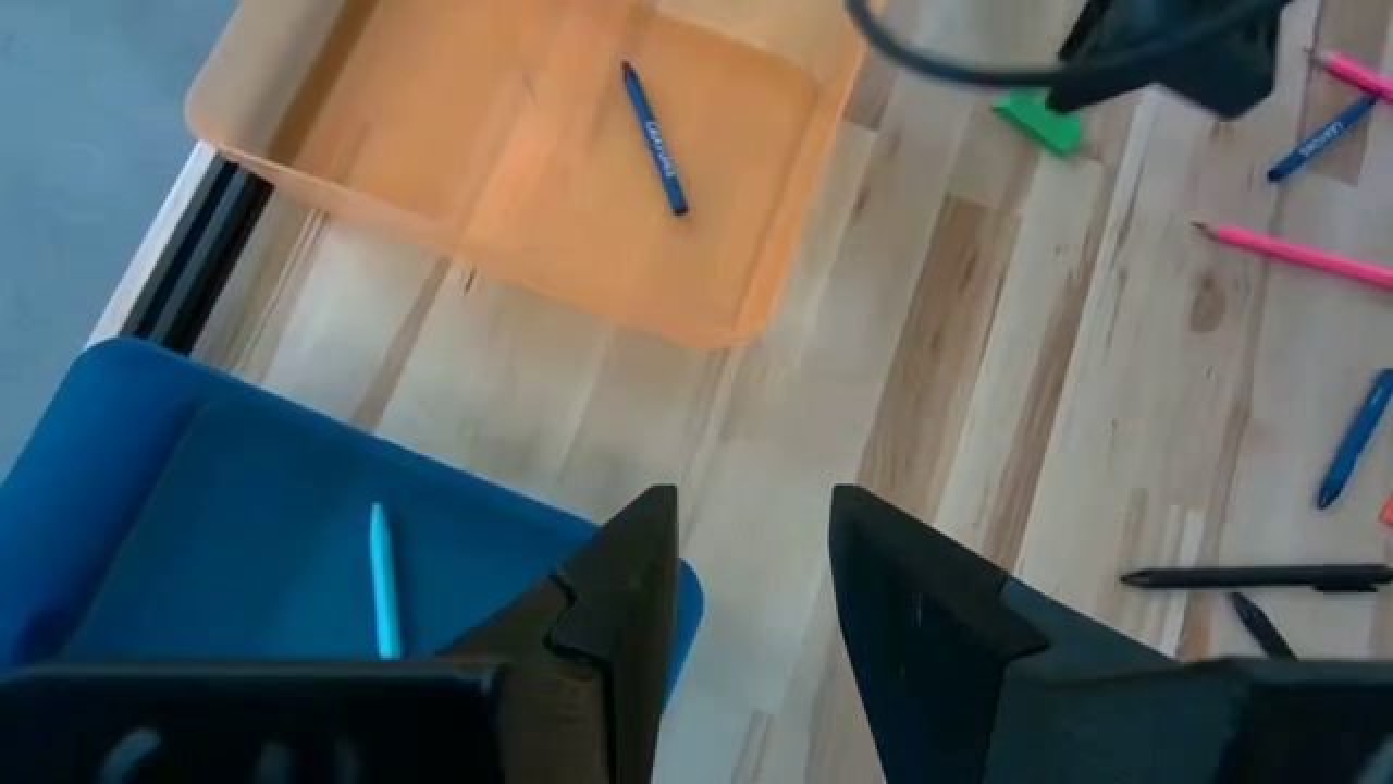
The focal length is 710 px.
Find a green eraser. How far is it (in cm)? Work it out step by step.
Location: (1008, 107)
Edges: (1007, 96), (1076, 142)
Apparent size = √((1076 − 1007)² + (142 − 96)²) = 83 px
Physical size ≈ 4.5 cm
Depth = focal length × physical size ÷ apparent size = 710 × 4.5 ÷ 83 = 38.5 cm
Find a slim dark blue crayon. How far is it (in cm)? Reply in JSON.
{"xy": [1357, 109], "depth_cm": 39.8}
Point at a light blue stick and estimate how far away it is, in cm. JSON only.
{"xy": [379, 534], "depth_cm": 31.7}
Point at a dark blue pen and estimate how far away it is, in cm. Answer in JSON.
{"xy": [632, 77], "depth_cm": 36.9}
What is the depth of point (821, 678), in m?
0.328
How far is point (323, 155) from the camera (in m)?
0.352
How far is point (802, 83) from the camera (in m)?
0.380
